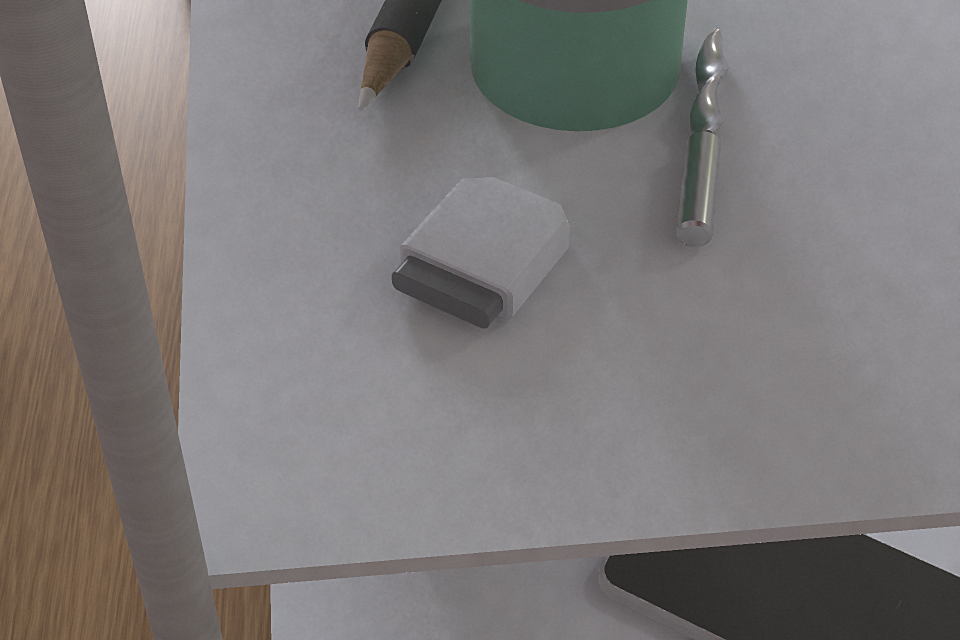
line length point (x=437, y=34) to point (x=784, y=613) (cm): 27.0
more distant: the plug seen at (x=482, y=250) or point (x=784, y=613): point (x=784, y=613)
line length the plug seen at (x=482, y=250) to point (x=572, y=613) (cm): 26.2
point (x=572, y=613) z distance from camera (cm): 63.5
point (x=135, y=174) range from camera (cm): 81.2
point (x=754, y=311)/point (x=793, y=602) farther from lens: point (x=793, y=602)
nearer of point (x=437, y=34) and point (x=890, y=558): point (x=437, y=34)
